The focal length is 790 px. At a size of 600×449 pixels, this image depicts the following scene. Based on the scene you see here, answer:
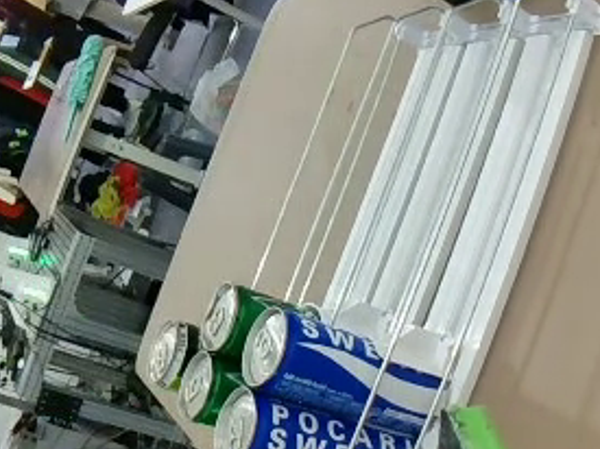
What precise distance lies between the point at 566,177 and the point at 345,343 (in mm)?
183

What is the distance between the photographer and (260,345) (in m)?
0.486

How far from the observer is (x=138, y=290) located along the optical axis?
111.01 inches

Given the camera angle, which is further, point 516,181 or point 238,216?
point 238,216

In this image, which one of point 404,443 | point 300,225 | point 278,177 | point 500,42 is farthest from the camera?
point 278,177

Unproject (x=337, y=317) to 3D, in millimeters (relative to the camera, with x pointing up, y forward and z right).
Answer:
(-77, 661, 31)

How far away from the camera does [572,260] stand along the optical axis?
18.81 inches

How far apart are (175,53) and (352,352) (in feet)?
13.487

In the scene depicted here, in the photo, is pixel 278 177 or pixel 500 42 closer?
pixel 500 42

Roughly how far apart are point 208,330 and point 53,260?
215.0 cm

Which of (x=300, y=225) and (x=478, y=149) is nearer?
(x=478, y=149)

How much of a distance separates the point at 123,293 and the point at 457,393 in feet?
7.724

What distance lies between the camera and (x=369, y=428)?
0.497 m

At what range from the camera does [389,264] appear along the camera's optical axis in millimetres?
643

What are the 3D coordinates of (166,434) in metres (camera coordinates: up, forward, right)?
(-0.762, 2.775, -0.476)

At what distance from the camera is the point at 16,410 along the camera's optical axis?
3112 millimetres

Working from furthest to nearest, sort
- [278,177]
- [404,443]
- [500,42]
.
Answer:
1. [278,177]
2. [500,42]
3. [404,443]

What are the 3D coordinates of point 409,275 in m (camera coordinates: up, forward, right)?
(-0.040, 0.615, 0.085)

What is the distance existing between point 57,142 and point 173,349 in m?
2.117

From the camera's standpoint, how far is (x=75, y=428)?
116.65 inches

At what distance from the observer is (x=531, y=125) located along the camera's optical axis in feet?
1.802

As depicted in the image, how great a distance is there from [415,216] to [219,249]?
1.328ft

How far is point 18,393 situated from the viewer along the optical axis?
2560mm
